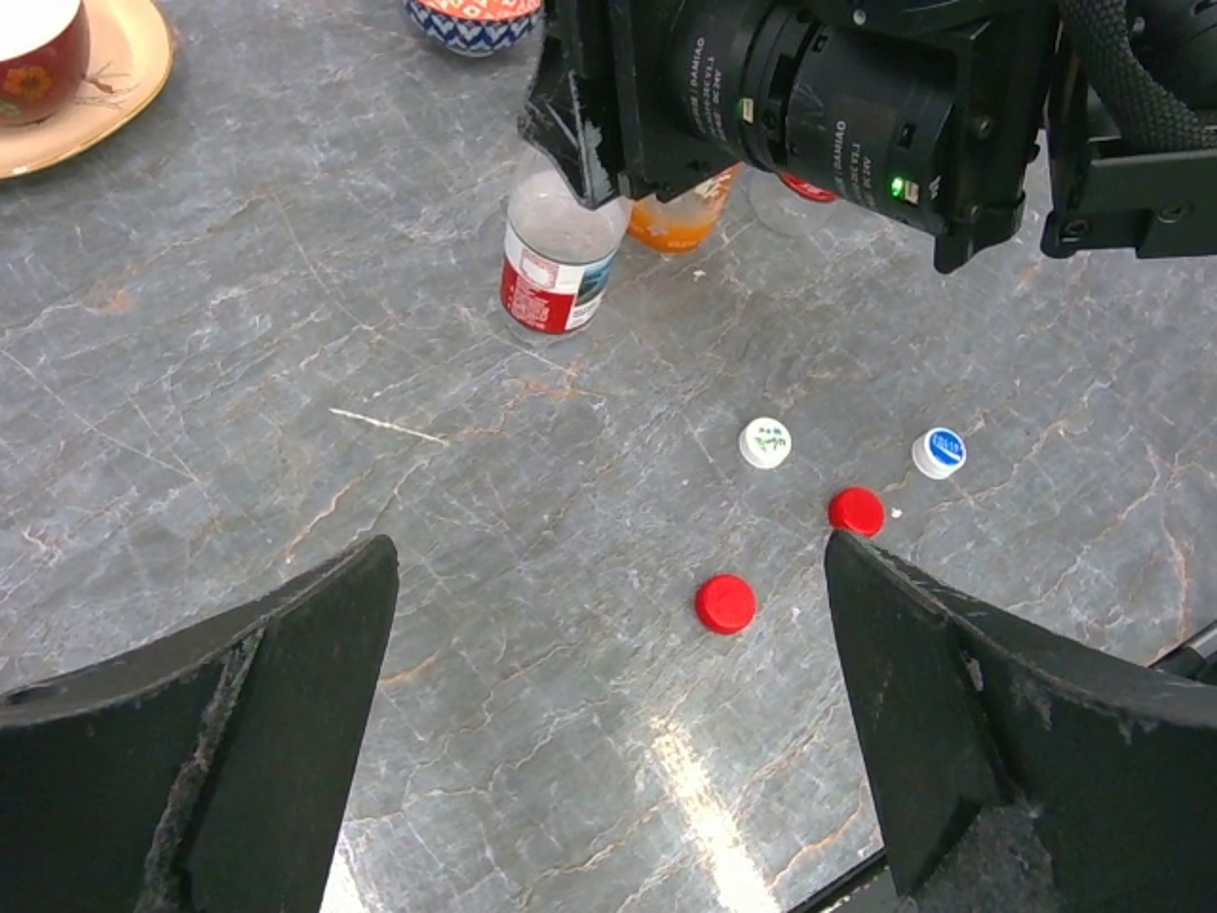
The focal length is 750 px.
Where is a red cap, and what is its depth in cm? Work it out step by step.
Position in the image: (725, 600)
Edges: (696, 604), (755, 604)
Span in pixels = 755 - 696 = 59 px
Actual span ≈ 3.3 cm
Depth = focal length × actual span / span in pixels = 750 × 3.3 / 59 = 41.9 cm
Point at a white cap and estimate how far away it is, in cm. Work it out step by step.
Position in the image: (767, 446)
Edges: (740, 444), (792, 444)
Span in pixels = 792 - 740 = 52 px
Actual span ≈ 3.2 cm
Depth = focal length × actual span / span in pixels = 750 × 3.2 / 52 = 46.2 cm
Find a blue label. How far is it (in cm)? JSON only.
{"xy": [947, 451], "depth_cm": 47.1}
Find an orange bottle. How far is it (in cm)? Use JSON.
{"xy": [674, 227], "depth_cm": 47.5}
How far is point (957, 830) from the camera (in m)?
0.094
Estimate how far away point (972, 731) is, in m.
0.089
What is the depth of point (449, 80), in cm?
53.1
